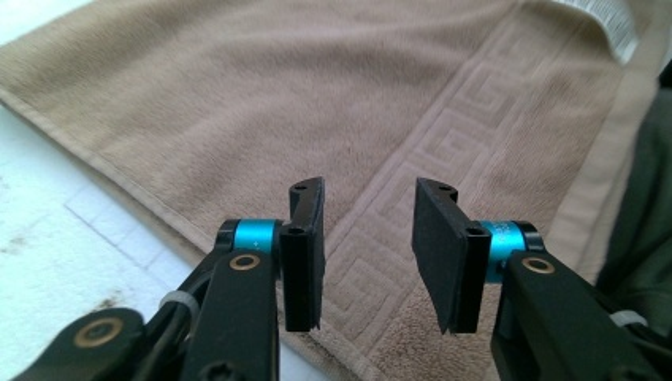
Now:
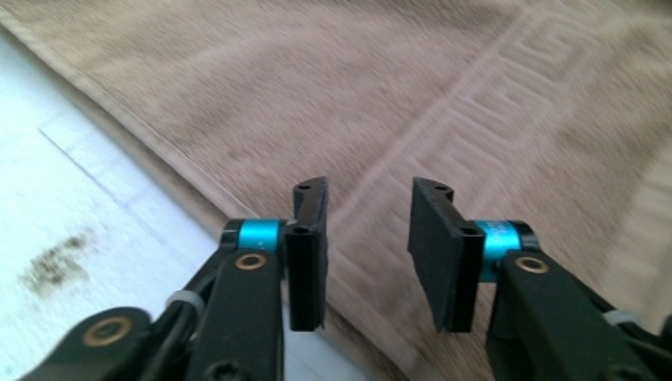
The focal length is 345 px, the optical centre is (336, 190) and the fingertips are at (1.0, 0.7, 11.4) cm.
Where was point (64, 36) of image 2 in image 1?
[76, 119]
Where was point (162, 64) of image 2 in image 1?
[161, 139]
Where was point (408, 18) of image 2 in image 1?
[367, 77]
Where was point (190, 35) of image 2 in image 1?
[183, 109]
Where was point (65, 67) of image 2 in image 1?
[81, 150]
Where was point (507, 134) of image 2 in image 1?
[452, 181]
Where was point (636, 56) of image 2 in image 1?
[556, 101]
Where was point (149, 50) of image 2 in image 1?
[149, 126]
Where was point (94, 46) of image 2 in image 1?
[102, 127]
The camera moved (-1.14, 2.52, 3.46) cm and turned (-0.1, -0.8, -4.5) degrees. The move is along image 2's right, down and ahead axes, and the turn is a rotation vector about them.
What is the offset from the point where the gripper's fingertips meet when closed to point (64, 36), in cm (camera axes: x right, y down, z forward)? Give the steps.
Same point in image 1: (76, 119)
Lens distortion: small
Corrected for the turn = (76, 119) rotated by (0.1, 0.8, 4.5) degrees = (90, 99)
Disparity in y = 99 - 36 = 63 px
Pixels from centre = 99 - 190 = -91 px
Depth = (focal length * move down - pixels from centre * move ahead) / disparity = (345 * 2.52 - (-91) * 3.46) / 63 = (869.4 - (-314.86)) / 63 = 1184.26 / 63 = 18.8 cm
Right of the camera: about -15.0 cm
Down from the camera: about -8.5 cm
From the fingertips = (right, down, depth) - fingertips = (-15.0, -8.5, 18.8) - (1.0, 0.7, 11.4) = (-16.0, -9.2, 7.4) cm
Between the fingers? no
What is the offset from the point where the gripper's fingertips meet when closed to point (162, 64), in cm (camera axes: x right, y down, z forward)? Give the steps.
Same point in image 1: (161, 139)
Lens distortion: small
Corrected for the turn = (161, 139) rotated by (0.1, 0.8, 4.5) degrees = (171, 125)
Disparity in y = 125 - 64 = 61 px
Pixels from centre = 125 - 190 = -65 px
Depth = (focal length * move down - pixels from centre * move ahead) / disparity = (345 * 2.52 - (-65) * 3.46) / 61 = (869.4 - (-224.9)) / 61 = 1094.3 / 61 = 17.9 cm
Right of the camera = (x - centre x) * depth / focal length = (162 - 336) * 17.9 / 345 = -9.0 cm
Down from the camera = (y - centre y) * depth / focal length = (64 - 190) * 17.9 / 345 = -6.5 cm
From the fingertips = (right, down, depth) - fingertips = (-9.0, -6.5, 17.9) - (1.0, 0.7, 11.4) = (-10.0, -7.2, 6.5) cm
Between the fingers? no
